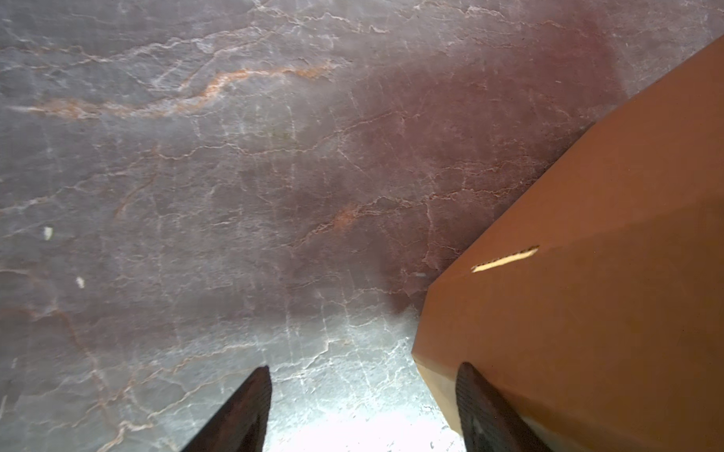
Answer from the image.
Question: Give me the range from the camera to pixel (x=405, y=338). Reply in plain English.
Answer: The distance from the camera to pixel (x=405, y=338) is 17.3 cm.

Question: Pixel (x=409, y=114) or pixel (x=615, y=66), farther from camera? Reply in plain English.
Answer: As for pixel (x=409, y=114) and pixel (x=615, y=66), the farther away is pixel (x=615, y=66).

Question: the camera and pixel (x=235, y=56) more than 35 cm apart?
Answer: No.

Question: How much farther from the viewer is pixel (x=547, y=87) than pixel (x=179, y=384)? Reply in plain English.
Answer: Behind pixel (x=179, y=384), at a greater camera distance, sits pixel (x=547, y=87), by 9.8 cm.

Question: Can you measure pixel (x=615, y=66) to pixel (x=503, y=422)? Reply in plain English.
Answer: From pixel (x=615, y=66) to pixel (x=503, y=422) it is 35.5 cm.

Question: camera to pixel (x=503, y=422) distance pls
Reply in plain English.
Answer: Looking through the camera, pixel (x=503, y=422) is about 6.7 cm away.

